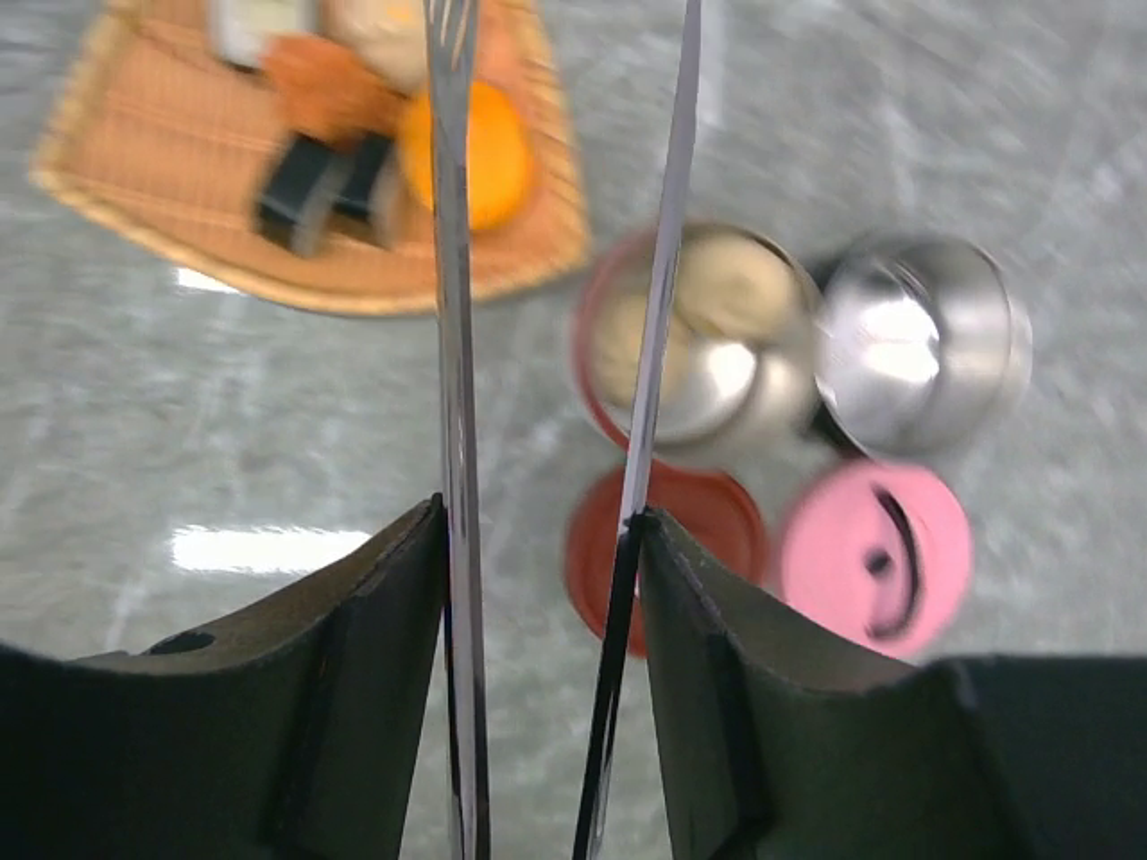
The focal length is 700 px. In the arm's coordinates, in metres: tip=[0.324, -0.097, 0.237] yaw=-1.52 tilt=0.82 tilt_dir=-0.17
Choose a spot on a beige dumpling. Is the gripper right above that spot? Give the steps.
Beige dumpling: pixel (739, 291)
Spot straight below the gripper: (466, 431)
Error right in the image ≈ 0.112 m
Error up in the image ≈ 0.066 m
Image right, in the arm's axes = (cos(yaw), sin(yaw)) = (cos(-1.52), sin(-1.52)) = (0.051, -0.999)
Image up, in the arm's axes = (-sin(yaw), cos(yaw)) = (0.999, 0.051)
Move = error right · image right + error up · image up = 0.112 · (0.051, -0.999) + 0.066 · (0.999, 0.051) = (0.072, -0.109) m
Target = tip + move = (0.324, -0.097) + (0.072, -0.109) = (0.396, -0.206) m
Length of the move = √(0.072² + (-0.109)²) = 0.131 m
Lined up (within 0.02 m)? 0.131 ≥ 0.02, so no
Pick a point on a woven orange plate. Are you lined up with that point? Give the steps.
Woven orange plate: pixel (162, 142)
Spot straight below the gripper: (466, 431)
Error right in the image ≈ -0.135 m
Error up in the image ≈ 0.130 m
Image right, in the arm's axes = (cos(yaw), sin(yaw)) = (cos(-1.52), sin(-1.52)) = (0.051, -0.999)
Image up, in the arm's axes = (-sin(yaw), cos(yaw)) = (0.999, 0.051)
Move = error right · image right + error up · image up = -0.135 · (0.051, -0.999) + 0.130 · (0.999, 0.051) = (0.123, 0.141) m
Target = tip + move = (0.324, -0.097) + (0.123, 0.141) = (0.447, 0.044) m
Length of the move = √(0.123² + 0.141²) = 0.187 m
Lined up (within 0.02 m)? 0.187 ≥ 0.02, so no
